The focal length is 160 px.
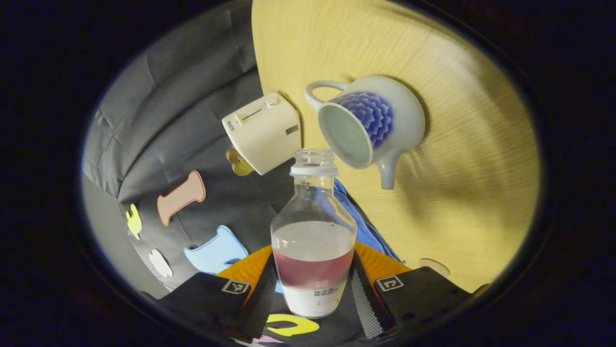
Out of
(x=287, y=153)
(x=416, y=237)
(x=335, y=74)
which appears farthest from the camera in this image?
(x=287, y=153)

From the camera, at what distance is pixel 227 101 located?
0.398m

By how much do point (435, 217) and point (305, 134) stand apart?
363mm

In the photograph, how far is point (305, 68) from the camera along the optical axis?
0.180 m

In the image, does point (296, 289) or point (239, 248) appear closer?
point (296, 289)

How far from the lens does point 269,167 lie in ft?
1.390

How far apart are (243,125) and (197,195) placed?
390mm

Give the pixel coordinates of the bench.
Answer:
(471, 159)

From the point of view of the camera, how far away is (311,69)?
173 mm

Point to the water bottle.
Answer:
(314,241)

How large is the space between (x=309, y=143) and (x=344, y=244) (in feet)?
1.180

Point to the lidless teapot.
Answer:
(368, 123)

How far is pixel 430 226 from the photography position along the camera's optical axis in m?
0.177

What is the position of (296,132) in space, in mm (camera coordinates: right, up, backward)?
(-30, 121, -359)

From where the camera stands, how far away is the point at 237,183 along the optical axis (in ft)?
1.604

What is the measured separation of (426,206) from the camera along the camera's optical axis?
16.9 cm

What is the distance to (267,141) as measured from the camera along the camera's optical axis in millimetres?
322

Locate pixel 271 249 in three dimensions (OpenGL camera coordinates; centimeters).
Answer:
(-3.4, -7.6, -12.3)

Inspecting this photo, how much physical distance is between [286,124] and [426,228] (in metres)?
0.358
